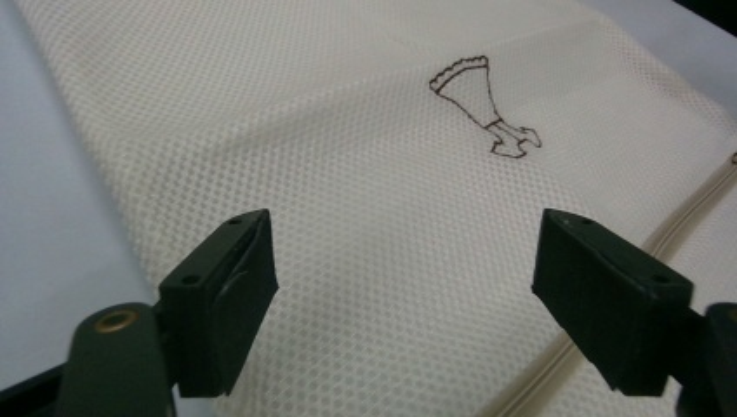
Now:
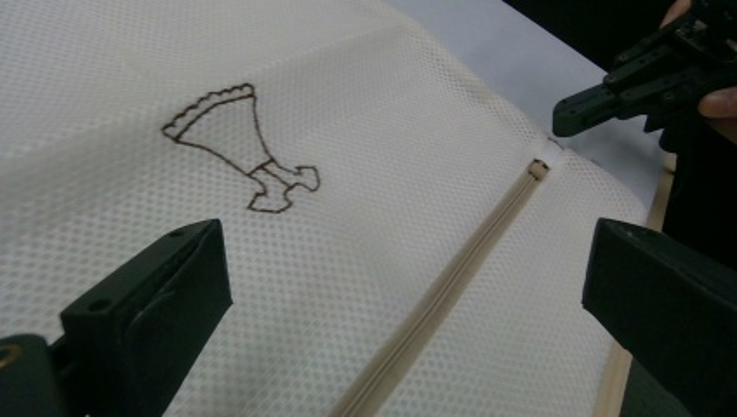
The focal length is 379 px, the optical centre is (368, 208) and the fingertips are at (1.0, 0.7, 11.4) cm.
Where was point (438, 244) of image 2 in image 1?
[649, 206]
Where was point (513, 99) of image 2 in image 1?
[710, 95]
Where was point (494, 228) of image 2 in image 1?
[700, 205]
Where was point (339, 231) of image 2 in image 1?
[564, 182]
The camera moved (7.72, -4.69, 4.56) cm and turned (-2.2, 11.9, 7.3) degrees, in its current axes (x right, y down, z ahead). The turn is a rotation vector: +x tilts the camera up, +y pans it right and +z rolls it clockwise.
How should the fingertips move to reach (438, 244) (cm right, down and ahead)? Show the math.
Same point in image 1: (649, 206)
Lens distortion: small
Corrected for the turn = (649, 206) rotated by (2.2, -11.9, -7.3) degrees = (540, 165)
Parallax in x = 540 - 438 = 102 px
Pixels from centre = 540 - 368 = 172 px
Depth = (focal length * move right - pixels from centre * move ahead) / parallax = (379 * 7.72 - 172 * 4.56) / 102 = (2925.88 - 784.32) / 102 = 2141.56 / 102 = 21.0 cm
Right of the camera = (x - centre x) * depth / focal length = (438 - 368) * 21.0 / 379 = 3.9 cm
Down from the camera = (y - centre y) * depth / focal length = (244 - 208) * 21.0 / 379 = 2.0 cm
Offset = (right, down, depth) - fingertips = (3.9, 2.0, 21.0) - (1.0, 0.7, 11.4) = (2.9, 1.3, 9.6) cm
If I closed now, would that point be between the fingertips? no
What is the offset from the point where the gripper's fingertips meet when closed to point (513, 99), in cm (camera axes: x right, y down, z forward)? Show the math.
Same point in image 1: (710, 95)
Lens distortion: small
Corrected for the turn = (710, 95) rotated by (2.2, -11.9, -7.3) degrees = (577, 63)
Parallax in x = 577 - 513 = 64 px
Pixels from centre = 577 - 368 = 209 px
Depth = (focal length * move right - pixels from centre * move ahead) / parallax = (379 * 7.72 - 209 * 4.56) / 64 = (2925.88 - 953.04) / 64 = 1972.84 / 64 = 30.8 cm
Right of the camera = (x - centre x) * depth / focal length = (513 - 368) * 30.8 / 379 = 11.8 cm
Down from the camera = (y - centre y) * depth / focal length = (99 - 208) * 30.8 / 379 = -8.9 cm
Offset = (right, down, depth) - fingertips = (11.8, -8.9, 30.8) - (1.0, 0.7, 11.4) = (10.8, -9.6, 19.4) cm
If I closed now, would that point be between the fingertips? no
